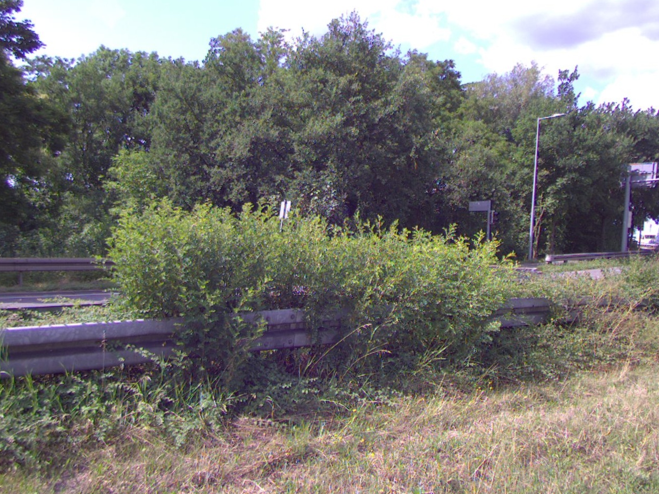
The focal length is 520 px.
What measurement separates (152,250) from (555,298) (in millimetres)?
4219

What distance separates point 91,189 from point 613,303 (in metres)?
33.9

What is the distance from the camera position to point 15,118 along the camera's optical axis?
1331 centimetres

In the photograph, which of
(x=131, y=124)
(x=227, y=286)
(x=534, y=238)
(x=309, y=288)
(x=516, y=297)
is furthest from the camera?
(x=534, y=238)

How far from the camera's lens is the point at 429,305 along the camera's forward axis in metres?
4.70

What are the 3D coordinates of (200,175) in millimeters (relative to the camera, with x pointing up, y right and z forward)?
(3561, -6691, 26624)

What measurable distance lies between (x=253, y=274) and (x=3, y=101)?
12530 millimetres

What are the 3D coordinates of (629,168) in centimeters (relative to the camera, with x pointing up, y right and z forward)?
(513, 2015, 3716)

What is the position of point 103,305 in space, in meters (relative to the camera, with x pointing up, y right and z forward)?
(-0.42, -1.67, 3.74)

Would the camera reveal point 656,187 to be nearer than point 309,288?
No

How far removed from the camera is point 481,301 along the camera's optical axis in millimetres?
4782

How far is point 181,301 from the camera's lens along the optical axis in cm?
346

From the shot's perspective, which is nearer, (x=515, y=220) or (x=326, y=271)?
(x=326, y=271)

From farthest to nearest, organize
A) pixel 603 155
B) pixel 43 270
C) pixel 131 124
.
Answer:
pixel 131 124
pixel 603 155
pixel 43 270

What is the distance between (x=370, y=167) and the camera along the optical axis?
80.5ft

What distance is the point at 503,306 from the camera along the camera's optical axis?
553 cm

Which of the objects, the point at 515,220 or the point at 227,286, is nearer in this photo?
the point at 227,286

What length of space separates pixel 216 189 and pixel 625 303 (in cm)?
2467

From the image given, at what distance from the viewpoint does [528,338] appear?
5606 millimetres

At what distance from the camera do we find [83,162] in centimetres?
3863

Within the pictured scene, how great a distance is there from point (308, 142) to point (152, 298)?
57.9 feet

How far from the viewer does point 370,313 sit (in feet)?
14.4

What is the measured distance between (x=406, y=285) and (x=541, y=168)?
108 ft
